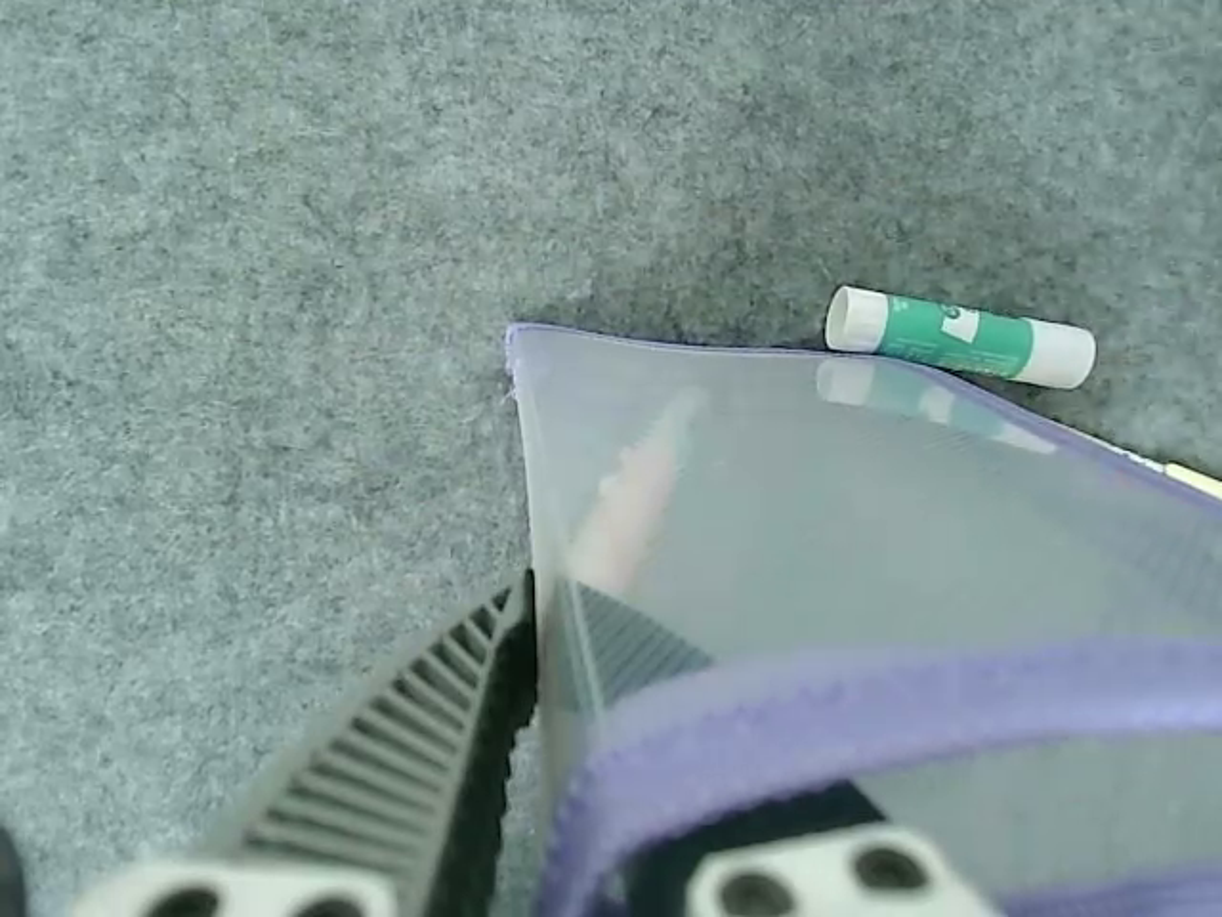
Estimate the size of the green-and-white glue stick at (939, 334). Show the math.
Physical size ≈ 8.4 cm
Edge pixels: (827, 315), (1092, 362)
Size in pixels = √((1092 - 827)² + (362 - 315)²) = 269 px
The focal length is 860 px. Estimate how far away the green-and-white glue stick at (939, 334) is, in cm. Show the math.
Distance from the camera = focal length × physical size / size in pixels = 860 × 8.4 / 269 = 26.9 cm
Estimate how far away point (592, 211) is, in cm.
27.2
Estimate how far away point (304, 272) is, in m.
0.264
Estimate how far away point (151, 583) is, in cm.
26.0
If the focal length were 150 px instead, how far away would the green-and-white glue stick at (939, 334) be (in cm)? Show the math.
Distance from the camera = focal length × physical size / size in pixels = 150 × 8.4 / 269 = 4.7 cm
